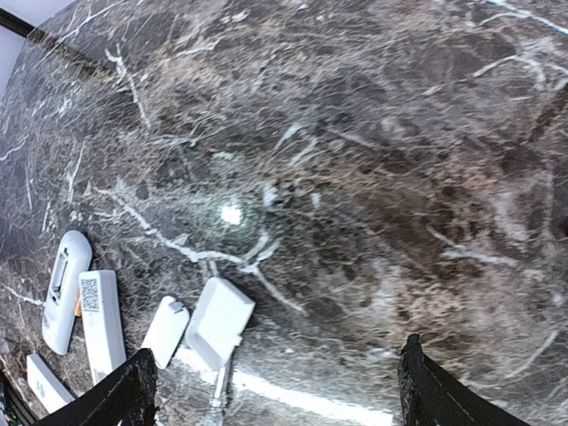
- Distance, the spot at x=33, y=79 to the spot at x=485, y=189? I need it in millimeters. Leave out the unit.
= 648
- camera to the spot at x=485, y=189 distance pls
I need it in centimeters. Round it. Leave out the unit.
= 15
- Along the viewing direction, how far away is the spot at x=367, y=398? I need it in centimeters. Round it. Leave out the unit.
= 16
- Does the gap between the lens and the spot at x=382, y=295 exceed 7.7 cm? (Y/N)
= Y.
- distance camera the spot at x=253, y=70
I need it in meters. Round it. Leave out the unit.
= 0.21
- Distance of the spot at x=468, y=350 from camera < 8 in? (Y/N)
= Y.
